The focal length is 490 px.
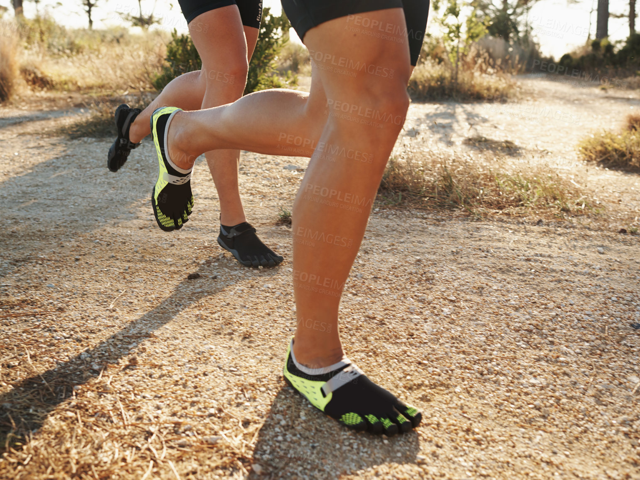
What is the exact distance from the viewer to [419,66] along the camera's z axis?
972cm

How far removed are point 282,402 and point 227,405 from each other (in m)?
0.15

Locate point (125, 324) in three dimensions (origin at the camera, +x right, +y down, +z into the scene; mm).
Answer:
(-662, 288, 1656)

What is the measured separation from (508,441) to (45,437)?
1102 mm

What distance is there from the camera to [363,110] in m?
1.17

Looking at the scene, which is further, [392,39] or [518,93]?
[518,93]

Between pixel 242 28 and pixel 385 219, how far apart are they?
1351mm

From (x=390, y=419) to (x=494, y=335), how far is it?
656 mm

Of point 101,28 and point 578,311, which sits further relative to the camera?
point 101,28

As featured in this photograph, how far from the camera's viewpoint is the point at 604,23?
17702mm

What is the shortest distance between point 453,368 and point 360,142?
784 millimetres

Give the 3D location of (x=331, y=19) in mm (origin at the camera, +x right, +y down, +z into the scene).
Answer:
(25, -499, 1118)

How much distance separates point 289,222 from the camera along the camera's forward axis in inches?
110

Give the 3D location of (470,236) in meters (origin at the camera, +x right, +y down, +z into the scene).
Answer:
(0.80, -0.02, 2.66)

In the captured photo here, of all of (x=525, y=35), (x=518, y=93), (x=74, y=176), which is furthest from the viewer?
(x=525, y=35)

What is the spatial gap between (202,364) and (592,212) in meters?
2.65

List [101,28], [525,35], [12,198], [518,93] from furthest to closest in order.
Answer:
[101,28], [525,35], [518,93], [12,198]

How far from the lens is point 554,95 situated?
918 cm

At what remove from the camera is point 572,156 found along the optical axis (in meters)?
4.67

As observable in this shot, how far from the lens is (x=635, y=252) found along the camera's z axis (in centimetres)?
252

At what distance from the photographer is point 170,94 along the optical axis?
7.71ft

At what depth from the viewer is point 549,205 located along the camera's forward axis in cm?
315

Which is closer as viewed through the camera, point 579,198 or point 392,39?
point 392,39
